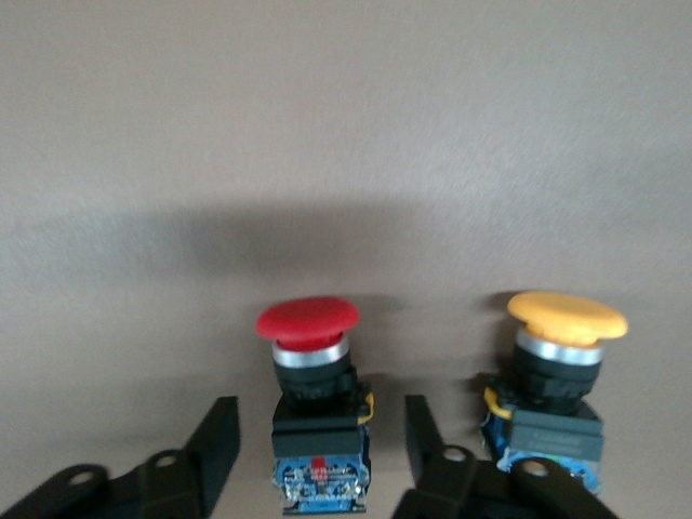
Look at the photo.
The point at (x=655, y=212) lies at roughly 162 mm from the camera.
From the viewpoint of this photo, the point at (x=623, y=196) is 162 mm away.
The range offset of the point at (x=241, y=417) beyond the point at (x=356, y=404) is 28 mm.
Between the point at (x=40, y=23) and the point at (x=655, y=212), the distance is 256 mm.
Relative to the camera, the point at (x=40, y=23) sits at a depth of 168 mm.
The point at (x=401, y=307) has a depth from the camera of 173 mm.
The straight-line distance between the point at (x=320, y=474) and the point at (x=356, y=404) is 29 mm.
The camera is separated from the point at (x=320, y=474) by 155 mm.
